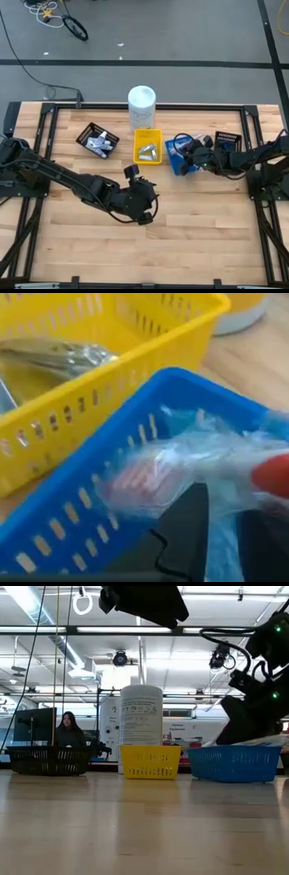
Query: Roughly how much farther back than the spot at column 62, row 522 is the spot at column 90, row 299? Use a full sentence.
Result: In this image, the spot at column 90, row 299 is behind the spot at column 62, row 522 by roughly 12.8 cm.
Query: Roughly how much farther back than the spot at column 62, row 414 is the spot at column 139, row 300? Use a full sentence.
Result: In this image, the spot at column 139, row 300 is behind the spot at column 62, row 414 by roughly 8.2 cm.
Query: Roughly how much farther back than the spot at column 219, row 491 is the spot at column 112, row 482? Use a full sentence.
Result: In this image, the spot at column 112, row 482 is behind the spot at column 219, row 491 by roughly 3.3 cm.
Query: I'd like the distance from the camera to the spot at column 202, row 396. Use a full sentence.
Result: Measured from the camera, the spot at column 202, row 396 is 14.6 cm away.
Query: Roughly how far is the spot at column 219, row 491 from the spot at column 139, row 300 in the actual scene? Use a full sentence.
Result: The spot at column 219, row 491 and the spot at column 139, row 300 sit about 17.8 cm from each other.
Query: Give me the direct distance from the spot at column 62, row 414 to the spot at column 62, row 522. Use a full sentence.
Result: In the real scene, the spot at column 62, row 414 and the spot at column 62, row 522 are separated by 5.0 cm, point to point.
